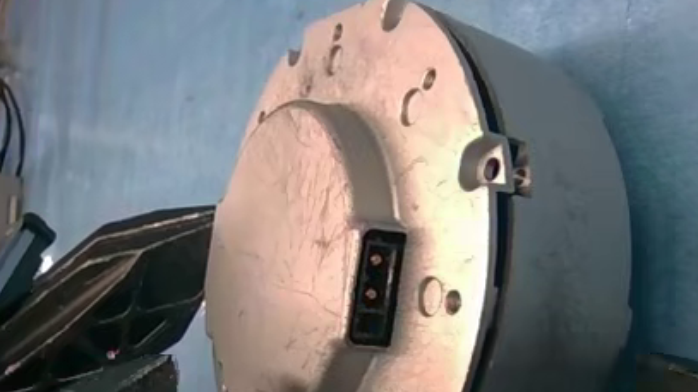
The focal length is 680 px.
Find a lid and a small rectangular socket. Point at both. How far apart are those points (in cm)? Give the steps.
Lid: at (318, 257), depth ≈ 10.5 cm
Small rectangular socket: at (374, 285), depth ≈ 9.7 cm
Offset in the image plane ≈ 0.9 cm
Depth offset = 10.5 − 9.7 = 0.8 cm
Distance = √(offset in the image plane² + depth offset²) = √(0.9² + 0.8²) = 1.2 cm
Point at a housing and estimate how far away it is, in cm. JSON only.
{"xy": [541, 247], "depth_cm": 9.1}
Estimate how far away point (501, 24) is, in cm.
15.1
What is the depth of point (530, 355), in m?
0.092
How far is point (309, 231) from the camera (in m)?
0.107
